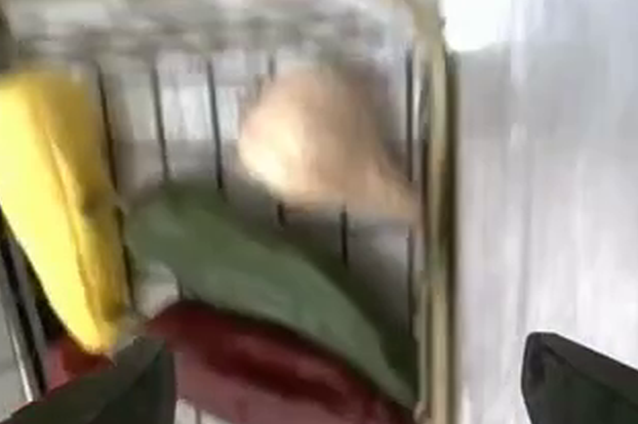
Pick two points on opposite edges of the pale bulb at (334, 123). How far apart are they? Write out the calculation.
Actual size ≈ 5.3 cm
Opposite edges: (326, 209), (341, 60)
Size in pixels = √((341 - 326)² + (209 - 60)²) = 150 px
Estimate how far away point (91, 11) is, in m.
0.27
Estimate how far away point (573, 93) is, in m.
0.21
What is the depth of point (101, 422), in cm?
7.4
